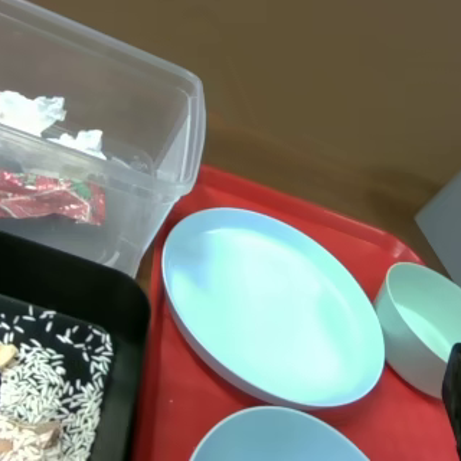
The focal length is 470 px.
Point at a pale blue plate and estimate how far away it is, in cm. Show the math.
Location: (272, 310)
Edge pixels: (181, 221), (359, 398)
Size in pixels = √((359 − 181)² + (398 − 221)²) = 251 px
Real size ≈ 18.3 cm
Depth = focal length × real size / size in pixels = 470 × 18.3 / 251 = 34.3 cm
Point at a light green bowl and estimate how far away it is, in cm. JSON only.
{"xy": [432, 317], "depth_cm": 43.1}
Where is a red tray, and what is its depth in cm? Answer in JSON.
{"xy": [395, 424], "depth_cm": 32.7}
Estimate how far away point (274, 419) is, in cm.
24.1
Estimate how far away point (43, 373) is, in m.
0.249
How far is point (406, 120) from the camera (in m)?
0.631
